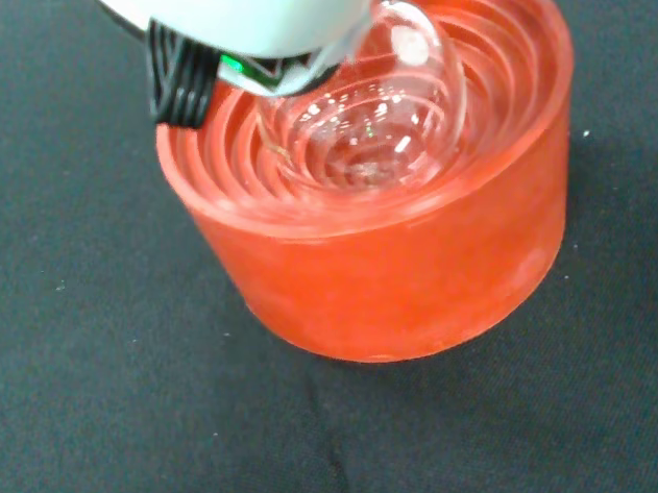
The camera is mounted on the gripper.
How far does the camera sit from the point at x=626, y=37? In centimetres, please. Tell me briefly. 20.5 centimeters from the camera.
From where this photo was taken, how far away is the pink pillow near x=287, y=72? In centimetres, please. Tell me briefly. I'd need a view that shows the pink pillow, and this one doesn't.
